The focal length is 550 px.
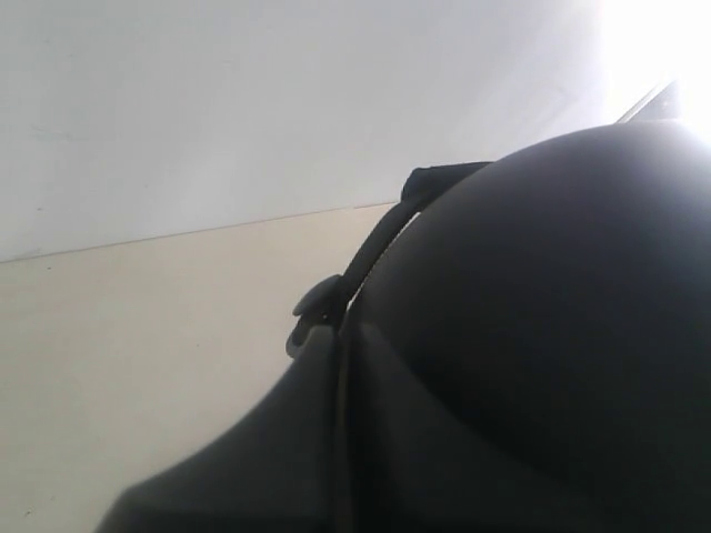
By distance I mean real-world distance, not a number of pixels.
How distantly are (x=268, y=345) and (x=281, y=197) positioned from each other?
19.5 cm

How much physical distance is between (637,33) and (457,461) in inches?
40.33

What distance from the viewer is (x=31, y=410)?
462 millimetres

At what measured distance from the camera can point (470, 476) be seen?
2.43 inches

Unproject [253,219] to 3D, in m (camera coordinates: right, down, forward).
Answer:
(-0.132, -0.030, 0.722)

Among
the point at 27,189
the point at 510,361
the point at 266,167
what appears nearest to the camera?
the point at 510,361

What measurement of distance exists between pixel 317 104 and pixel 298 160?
0.085m

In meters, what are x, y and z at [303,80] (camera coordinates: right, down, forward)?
(-0.052, -0.169, 0.575)

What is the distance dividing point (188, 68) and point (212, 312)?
0.908 ft

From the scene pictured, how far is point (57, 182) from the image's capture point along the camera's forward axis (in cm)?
50.2

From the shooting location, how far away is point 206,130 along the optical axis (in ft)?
1.822

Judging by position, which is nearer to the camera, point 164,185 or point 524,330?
point 524,330

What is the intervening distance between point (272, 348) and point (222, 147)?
241 millimetres

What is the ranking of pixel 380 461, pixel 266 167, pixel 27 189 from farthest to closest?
pixel 266 167, pixel 27 189, pixel 380 461

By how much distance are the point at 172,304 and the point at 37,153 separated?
0.704 ft

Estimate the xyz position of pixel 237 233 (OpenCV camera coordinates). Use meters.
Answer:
(-0.165, -0.011, 0.777)

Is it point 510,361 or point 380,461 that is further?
point 510,361

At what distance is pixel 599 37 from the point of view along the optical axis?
85.1 centimetres

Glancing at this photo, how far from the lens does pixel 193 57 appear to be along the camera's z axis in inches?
18.90

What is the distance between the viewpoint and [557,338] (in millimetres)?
89

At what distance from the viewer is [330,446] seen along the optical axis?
0.235 feet

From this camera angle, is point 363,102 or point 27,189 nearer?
point 27,189

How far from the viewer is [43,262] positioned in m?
0.579
